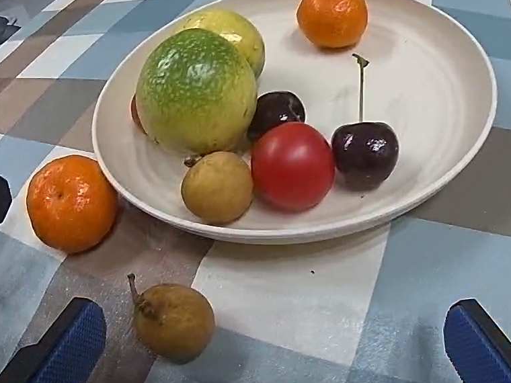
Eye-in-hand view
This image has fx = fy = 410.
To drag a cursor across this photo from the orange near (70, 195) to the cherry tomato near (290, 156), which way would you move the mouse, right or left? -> Right
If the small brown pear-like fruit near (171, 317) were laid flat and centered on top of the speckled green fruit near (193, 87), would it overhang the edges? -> No
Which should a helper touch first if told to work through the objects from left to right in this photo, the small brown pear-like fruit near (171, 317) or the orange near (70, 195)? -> The orange
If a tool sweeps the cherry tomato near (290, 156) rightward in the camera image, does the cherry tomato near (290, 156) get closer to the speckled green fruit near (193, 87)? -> No
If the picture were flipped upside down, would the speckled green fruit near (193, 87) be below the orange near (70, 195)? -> Yes
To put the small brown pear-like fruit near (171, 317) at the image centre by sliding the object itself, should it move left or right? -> Right
